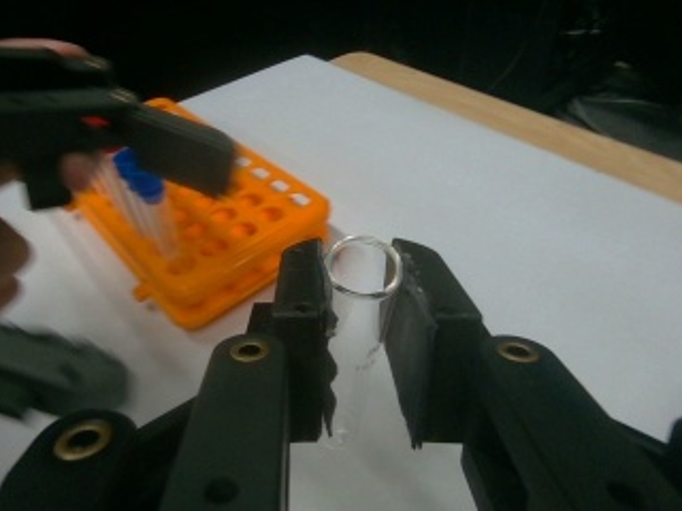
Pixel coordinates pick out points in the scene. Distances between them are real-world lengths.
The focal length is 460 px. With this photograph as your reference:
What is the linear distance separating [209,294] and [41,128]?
143 millimetres

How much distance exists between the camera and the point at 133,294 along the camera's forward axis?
0.298m

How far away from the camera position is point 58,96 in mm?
154

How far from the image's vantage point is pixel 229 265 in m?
0.270

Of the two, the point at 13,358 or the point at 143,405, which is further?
the point at 143,405

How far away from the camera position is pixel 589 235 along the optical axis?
13.81 inches

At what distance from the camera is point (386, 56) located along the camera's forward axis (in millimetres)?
1619

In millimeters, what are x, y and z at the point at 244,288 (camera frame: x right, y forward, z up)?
(-63, 294, -21)

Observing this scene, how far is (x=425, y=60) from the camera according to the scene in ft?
5.156

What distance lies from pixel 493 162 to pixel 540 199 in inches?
2.33

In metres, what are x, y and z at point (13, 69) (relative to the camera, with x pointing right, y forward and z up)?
(-0.122, 0.164, 0.070)

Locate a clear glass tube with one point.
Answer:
(356, 309)

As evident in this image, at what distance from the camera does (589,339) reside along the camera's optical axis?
28.4 cm

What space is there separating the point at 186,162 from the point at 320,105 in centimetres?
37.0

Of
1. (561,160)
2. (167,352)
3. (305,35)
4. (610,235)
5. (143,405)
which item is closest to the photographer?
(143,405)

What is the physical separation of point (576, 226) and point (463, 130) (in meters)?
0.158

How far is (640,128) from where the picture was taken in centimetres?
165.2

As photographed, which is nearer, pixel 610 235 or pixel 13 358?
pixel 13 358
